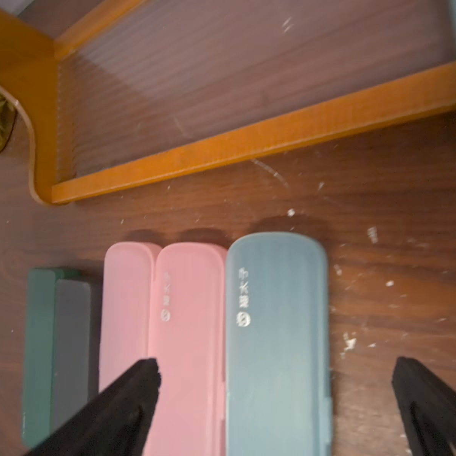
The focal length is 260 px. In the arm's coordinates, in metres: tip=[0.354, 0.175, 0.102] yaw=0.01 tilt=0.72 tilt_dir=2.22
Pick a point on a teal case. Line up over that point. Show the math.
Teal case: pixel (276, 364)
Spot straight below the gripper: (317, 330)
Offset right in the picture: about -0.028 m
Offset up in the picture: about -0.024 m
Picture right, in the arm's axes = (cos(yaw), sin(yaw)) = (cos(0.01), sin(0.01)) = (1.000, 0.010)
Picture up, in the arm's axes = (-sin(yaw), cos(yaw)) = (-0.010, 1.000)
Move = offset right * picture right + offset up * picture up = -0.028 * (1.000, 0.010) + (-0.024) * (-0.010, 1.000) = (-0.028, -0.024) m
Goal = tip + move = (0.354, 0.175) + (-0.028, -0.024) = (0.326, 0.151) m
Distance to move = sqrt((-0.028)^2 + (-0.024)^2) = 0.037 m
Lined up to begin with (within 0.02 m)? 0.037 >= 0.02, so no
